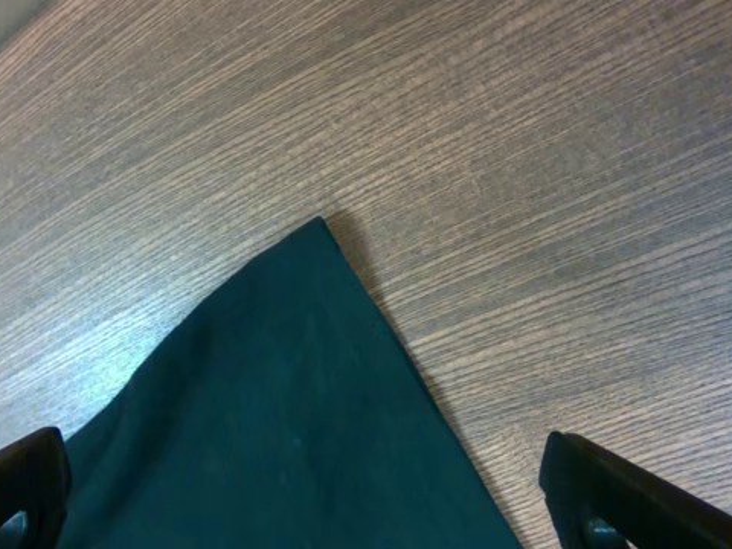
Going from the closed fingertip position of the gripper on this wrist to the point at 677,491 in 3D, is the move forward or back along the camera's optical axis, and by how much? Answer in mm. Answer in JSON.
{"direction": "back", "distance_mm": 21}

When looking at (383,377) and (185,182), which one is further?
(185,182)

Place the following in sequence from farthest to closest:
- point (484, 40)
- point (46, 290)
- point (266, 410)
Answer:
point (46, 290)
point (266, 410)
point (484, 40)

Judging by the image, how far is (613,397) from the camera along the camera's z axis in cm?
19.1

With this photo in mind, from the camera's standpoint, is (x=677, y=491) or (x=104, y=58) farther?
(x=104, y=58)

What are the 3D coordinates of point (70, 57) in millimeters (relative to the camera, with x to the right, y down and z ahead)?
(-154, -114, 242)

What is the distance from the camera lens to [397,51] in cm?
20.5

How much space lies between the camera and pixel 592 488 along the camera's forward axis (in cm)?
8.4

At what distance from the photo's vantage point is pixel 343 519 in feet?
0.703

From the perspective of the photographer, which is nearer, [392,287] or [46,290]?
[392,287]

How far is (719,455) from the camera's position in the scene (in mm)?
184

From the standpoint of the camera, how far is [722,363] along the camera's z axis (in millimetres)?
183

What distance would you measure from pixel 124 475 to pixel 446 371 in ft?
0.560

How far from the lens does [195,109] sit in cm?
22.7

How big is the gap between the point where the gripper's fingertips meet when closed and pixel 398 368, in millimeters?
115

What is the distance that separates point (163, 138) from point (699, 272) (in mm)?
228

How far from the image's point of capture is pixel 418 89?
204 mm

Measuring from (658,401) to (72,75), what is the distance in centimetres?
30.2

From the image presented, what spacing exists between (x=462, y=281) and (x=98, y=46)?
214 millimetres

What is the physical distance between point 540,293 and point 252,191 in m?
0.129

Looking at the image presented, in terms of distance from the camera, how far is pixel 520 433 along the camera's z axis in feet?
0.651

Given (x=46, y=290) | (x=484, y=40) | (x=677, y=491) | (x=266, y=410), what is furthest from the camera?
(x=46, y=290)

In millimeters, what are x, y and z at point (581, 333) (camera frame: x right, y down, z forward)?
(80, 22, 193)

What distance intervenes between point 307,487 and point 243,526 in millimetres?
40

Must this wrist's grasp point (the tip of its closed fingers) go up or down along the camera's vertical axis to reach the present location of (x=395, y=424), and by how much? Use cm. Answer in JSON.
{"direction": "down", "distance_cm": 2.8}

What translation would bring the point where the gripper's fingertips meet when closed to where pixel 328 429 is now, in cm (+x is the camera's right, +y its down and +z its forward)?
(-0.7, 3.3, 12.0)

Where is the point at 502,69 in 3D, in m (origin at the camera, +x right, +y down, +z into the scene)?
(0.052, -0.079, 0.197)
